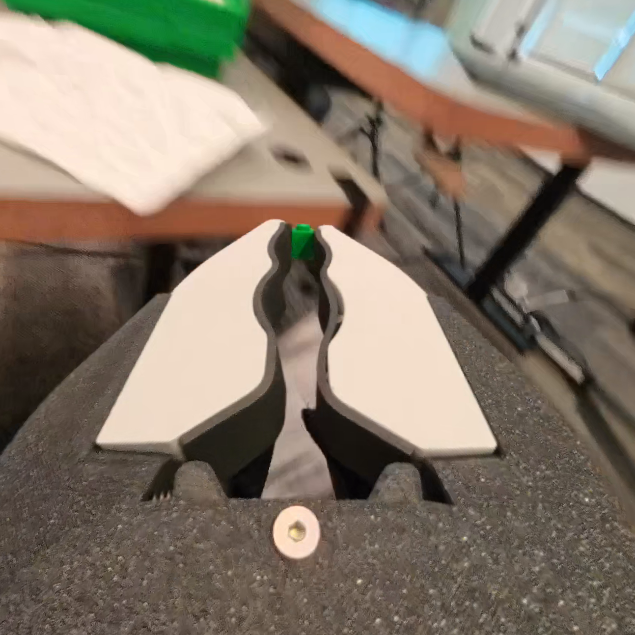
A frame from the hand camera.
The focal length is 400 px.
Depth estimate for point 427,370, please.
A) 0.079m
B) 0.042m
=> A
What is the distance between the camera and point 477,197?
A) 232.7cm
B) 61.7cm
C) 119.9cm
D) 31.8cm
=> A
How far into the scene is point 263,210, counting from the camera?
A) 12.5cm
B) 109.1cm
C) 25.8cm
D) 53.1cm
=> C
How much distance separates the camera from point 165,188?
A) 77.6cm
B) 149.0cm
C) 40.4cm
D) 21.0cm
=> D
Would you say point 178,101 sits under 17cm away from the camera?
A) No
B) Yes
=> A
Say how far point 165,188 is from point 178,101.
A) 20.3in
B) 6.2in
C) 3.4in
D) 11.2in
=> C
